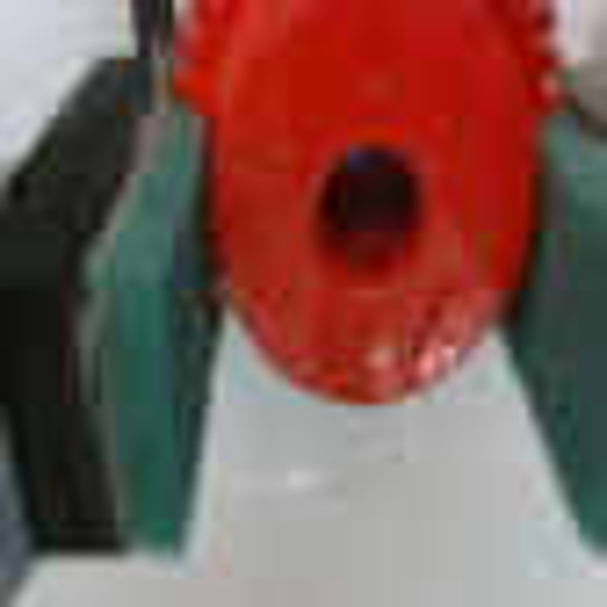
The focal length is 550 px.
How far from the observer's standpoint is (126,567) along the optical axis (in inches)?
16.58

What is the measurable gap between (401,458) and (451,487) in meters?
0.049

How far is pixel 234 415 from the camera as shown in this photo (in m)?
0.373

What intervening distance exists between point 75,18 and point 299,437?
1.099 ft

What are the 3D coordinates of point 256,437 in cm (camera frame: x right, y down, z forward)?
(-3.6, 9.4, 37.9)

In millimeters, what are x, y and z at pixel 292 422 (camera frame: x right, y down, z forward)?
(-10, 83, 378)

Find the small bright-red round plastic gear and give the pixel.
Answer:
[364, 220]

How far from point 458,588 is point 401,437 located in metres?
0.153

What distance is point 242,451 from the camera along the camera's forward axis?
1.255 feet

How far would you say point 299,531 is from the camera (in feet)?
1.323

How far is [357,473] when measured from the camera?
1.300 feet

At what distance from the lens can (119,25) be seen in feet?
1.112

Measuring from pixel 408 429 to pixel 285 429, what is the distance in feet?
0.289

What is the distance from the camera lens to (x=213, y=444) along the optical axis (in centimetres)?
38.0

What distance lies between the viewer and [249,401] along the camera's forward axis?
0.371 m
